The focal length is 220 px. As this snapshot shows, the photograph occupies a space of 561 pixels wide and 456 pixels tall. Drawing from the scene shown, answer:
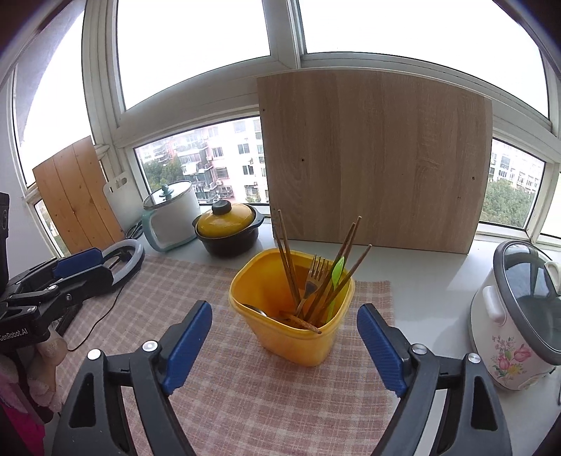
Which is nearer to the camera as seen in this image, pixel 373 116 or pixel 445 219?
pixel 373 116

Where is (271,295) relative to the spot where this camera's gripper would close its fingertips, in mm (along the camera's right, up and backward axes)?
(-19, -45, -211)

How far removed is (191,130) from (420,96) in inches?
25.31

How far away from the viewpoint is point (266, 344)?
0.307 meters

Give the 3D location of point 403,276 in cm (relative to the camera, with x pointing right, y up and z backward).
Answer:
(26.4, -7.0, -41.3)

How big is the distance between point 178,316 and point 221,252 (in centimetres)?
19.0

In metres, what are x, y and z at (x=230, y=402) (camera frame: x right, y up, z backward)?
(-0.079, -0.242, -0.257)

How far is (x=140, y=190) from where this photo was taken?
741 mm

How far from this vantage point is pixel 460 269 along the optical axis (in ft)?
1.283

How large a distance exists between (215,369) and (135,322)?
0.240 metres

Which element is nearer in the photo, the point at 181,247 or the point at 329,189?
the point at 329,189

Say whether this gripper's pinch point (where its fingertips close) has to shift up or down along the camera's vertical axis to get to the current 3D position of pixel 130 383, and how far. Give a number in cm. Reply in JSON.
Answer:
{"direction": "down", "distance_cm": 1.7}

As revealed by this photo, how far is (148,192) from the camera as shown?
0.775 metres

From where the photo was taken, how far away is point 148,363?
6.0 cm

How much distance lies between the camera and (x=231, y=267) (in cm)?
50.5

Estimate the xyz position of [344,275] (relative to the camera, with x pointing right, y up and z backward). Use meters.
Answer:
(0.078, -0.039, -0.261)

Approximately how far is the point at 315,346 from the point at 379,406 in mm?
152

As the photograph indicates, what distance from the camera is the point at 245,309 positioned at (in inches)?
9.36

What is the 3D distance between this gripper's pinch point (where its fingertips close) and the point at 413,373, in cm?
8.6

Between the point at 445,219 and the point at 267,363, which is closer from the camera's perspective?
the point at 267,363

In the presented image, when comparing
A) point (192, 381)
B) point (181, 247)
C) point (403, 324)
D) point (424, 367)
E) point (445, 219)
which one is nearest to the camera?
point (424, 367)

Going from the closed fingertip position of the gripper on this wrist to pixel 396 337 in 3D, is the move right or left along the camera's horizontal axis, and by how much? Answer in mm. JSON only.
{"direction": "right", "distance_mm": 48}

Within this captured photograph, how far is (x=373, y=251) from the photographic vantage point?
492 millimetres

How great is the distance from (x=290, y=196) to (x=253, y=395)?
42.1 cm

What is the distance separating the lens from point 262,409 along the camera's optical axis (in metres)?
0.246

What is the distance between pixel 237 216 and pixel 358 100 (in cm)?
38.2

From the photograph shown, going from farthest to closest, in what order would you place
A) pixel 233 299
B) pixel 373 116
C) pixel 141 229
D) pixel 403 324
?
pixel 141 229, pixel 373 116, pixel 403 324, pixel 233 299
